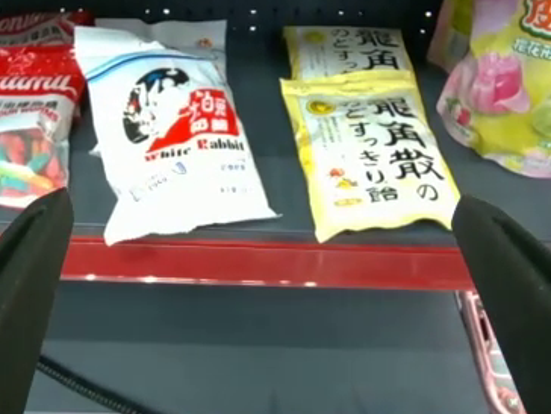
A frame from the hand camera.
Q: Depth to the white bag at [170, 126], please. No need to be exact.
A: 35 cm.
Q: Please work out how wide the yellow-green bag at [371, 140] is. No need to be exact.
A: 10 cm.
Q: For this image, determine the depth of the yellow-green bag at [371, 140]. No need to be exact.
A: 37 cm.
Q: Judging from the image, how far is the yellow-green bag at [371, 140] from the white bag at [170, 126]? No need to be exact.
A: 15 cm.
